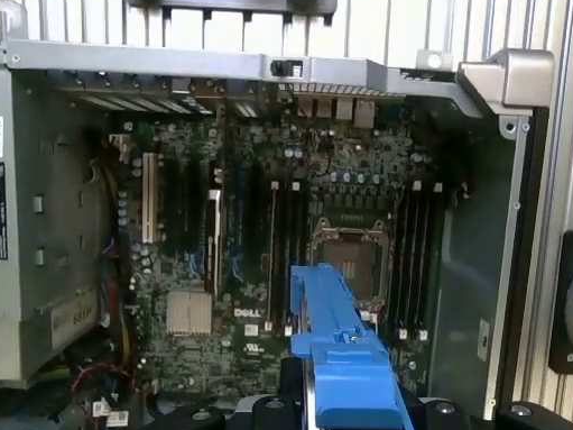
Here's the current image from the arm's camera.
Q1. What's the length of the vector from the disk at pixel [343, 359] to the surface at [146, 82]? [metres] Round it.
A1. I'd say 0.27 m.

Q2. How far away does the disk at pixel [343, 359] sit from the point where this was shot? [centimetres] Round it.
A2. Somewhere near 11 cm.

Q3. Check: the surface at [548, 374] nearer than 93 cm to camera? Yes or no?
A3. Yes.

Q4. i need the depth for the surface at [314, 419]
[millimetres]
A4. The camera is 106 mm from the surface at [314, 419].

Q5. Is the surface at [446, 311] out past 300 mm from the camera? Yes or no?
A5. Yes.

